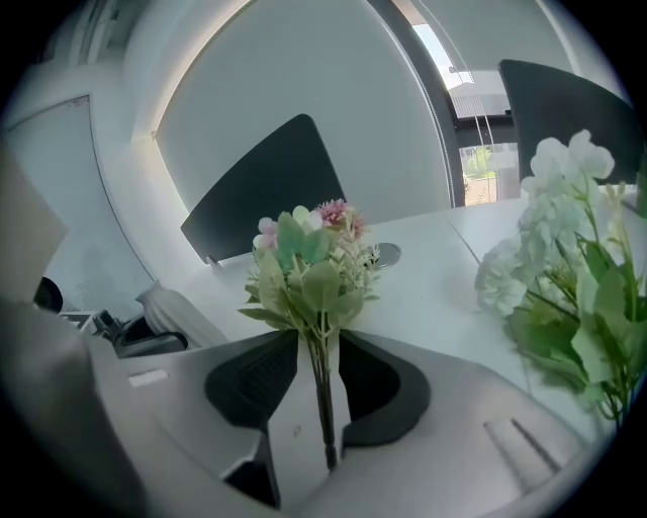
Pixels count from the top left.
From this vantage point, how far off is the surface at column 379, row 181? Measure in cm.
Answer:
38.8 centimetres
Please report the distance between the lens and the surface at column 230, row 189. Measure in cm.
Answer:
35.7 centimetres
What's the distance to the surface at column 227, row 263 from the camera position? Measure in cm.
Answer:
55.7 centimetres
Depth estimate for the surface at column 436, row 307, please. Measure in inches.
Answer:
4.5 inches
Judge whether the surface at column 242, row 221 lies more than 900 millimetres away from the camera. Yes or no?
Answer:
no
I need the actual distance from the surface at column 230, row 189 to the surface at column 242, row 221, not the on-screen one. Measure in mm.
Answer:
94 millimetres
